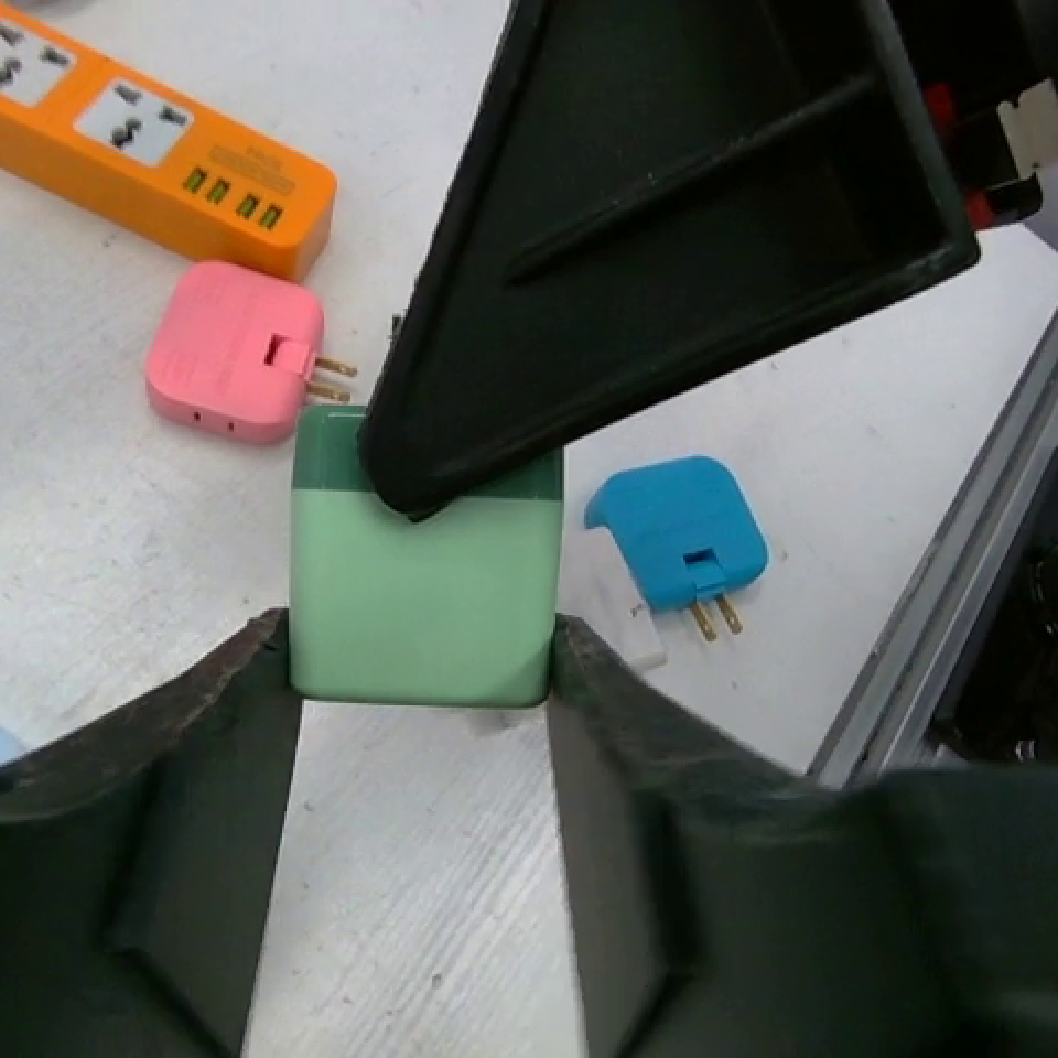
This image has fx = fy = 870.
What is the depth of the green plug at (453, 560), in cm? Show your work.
Actual span ≈ 4.1 cm
Endpoints: (291, 551), (559, 567)
Span in pixels = √((559 − 291)² + (567 − 551)²) = 268 px
Depth = focal length × actual span / span in pixels = 870 × 4.1 / 268 = 13.3 cm
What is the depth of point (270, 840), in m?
0.12
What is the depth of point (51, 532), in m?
0.29
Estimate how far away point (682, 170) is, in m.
0.11
